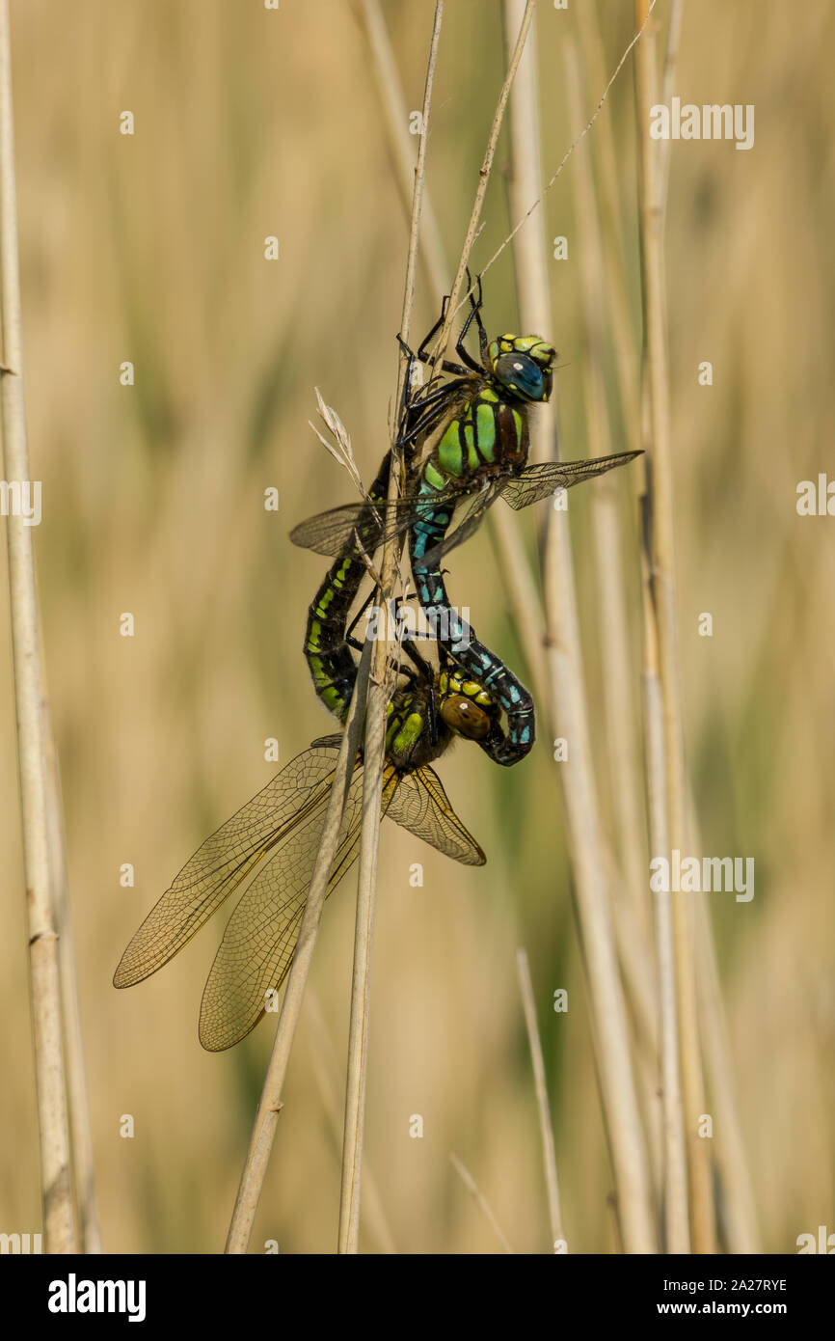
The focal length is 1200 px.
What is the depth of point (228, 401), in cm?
18.2
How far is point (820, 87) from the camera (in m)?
0.178
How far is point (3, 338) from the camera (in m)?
0.107
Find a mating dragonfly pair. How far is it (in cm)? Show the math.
Position in the image: (425, 697)
Edges: (205, 1045), (538, 337)
Size in the image = √((538 - 205)² + (1045 - 337)²) = 782 px
True size ≈ 9.3 cm
Depth = focal length · true size / size in the image = 1200 · 9.3 / 782 = 14.3 cm
